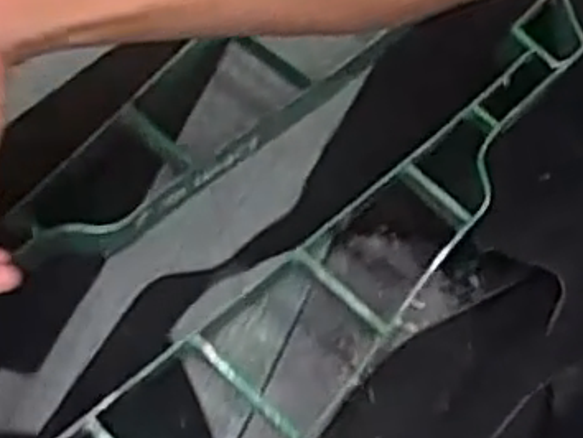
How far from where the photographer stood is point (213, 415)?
1.748 ft

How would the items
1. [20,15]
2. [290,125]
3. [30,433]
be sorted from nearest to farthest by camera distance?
1. [20,15]
2. [30,433]
3. [290,125]

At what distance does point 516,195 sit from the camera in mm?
600

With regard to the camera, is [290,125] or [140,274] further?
[290,125]

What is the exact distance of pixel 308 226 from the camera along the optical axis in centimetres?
58.0

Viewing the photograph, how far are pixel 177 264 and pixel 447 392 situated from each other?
165 millimetres

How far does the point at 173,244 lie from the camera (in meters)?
0.57

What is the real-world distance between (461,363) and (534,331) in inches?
1.60

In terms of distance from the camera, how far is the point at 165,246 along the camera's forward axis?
0.57m

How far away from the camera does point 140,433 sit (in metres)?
0.52

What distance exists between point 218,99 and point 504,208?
0.18m

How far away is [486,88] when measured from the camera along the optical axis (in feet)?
2.06

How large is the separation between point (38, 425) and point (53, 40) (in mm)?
210

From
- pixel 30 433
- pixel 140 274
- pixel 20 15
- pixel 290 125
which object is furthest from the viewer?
pixel 290 125

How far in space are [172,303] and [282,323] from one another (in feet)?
0.21

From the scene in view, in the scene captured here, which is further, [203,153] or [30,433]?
[203,153]

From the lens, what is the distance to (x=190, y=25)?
0.43m

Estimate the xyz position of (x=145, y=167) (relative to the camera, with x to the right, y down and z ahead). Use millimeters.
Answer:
(-84, -30, 573)

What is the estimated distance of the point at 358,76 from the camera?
64.2 cm

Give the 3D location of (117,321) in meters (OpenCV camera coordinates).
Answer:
(-0.096, 0.057, 0.544)

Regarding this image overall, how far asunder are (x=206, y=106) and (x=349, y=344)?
0.551ft

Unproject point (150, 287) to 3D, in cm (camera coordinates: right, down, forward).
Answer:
(-8.0, 3.9, 55.9)

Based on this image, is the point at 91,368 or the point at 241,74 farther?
the point at 241,74
